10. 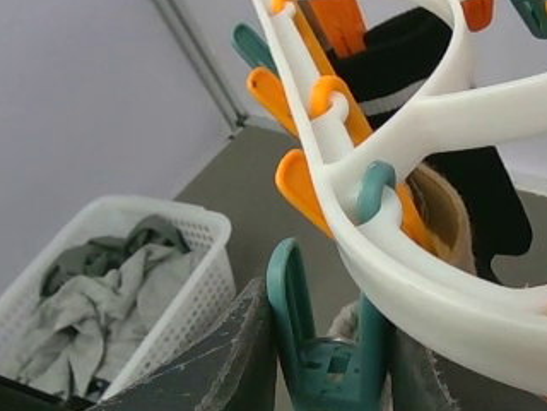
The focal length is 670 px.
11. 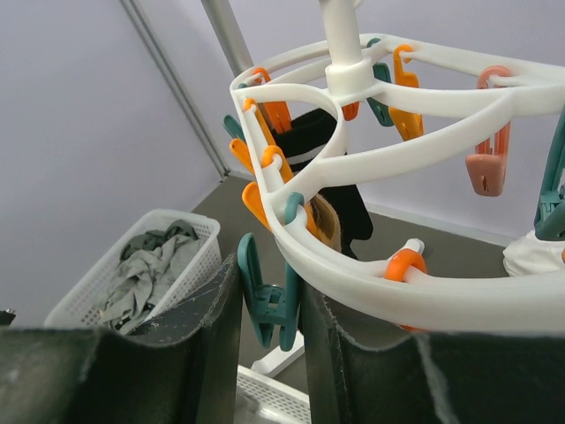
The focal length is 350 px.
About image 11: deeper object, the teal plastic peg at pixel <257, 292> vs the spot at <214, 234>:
the spot at <214, 234>
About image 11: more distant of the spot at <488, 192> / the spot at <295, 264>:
the spot at <488, 192>
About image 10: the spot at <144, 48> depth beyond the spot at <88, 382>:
13 in
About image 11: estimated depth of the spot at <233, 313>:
3 in
